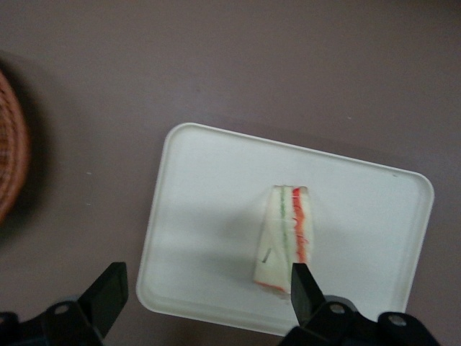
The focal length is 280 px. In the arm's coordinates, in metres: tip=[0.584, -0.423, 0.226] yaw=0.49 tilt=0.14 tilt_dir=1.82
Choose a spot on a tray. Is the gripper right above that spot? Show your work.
Tray: at (209, 216)
Where the gripper would land: (217, 209)
Offset right in the picture: about -0.012 m
Offset up in the picture: about -0.010 m
Picture right, in the arm's axes = (cos(yaw), sin(yaw)) = (cos(0.49), sin(0.49)) = (0.882, 0.471)
Picture up, in the arm's axes = (-sin(yaw), cos(yaw)) = (-0.471, 0.882)
Move = offset right * picture right + offset up * picture up = -0.012 * (0.882, 0.471) + (-0.010) * (-0.471, 0.882) = (-0.006, -0.014) m
Goal = tip + move = (0.584, -0.423) + (-0.006, -0.014) = (0.578, -0.437) m
Length of the move = sqrt((-0.006)^2 + (-0.014)^2) = 0.015 m
Lined up (within 0.02 m)? 0.015 < 0.02, so yes
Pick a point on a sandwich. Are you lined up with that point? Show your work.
Sandwich: at (284, 241)
Where the gripper would land: (217, 209)
Offset right in the picture: about 0.086 m
Offset up in the picture: about -0.038 m
Picture right, in the arm's axes = (cos(yaw), sin(yaw)) = (cos(0.49), sin(0.49)) = (0.882, 0.471)
Picture up, in the arm's axes = (-sin(yaw), cos(yaw)) = (-0.471, 0.882)
Move = offset right * picture right + offset up * picture up = 0.086 * (0.882, 0.471) + (-0.038) * (-0.471, 0.882) = (0.094, 0.007) m
Goal = tip + move = (0.584, -0.423) + (0.094, 0.007) = (0.678, -0.416) m
Length of the move = sqrt(0.094^2 + 0.007^2) = 0.094 m
Lined up (within 0.02 m)? 0.094 >= 0.02, so no
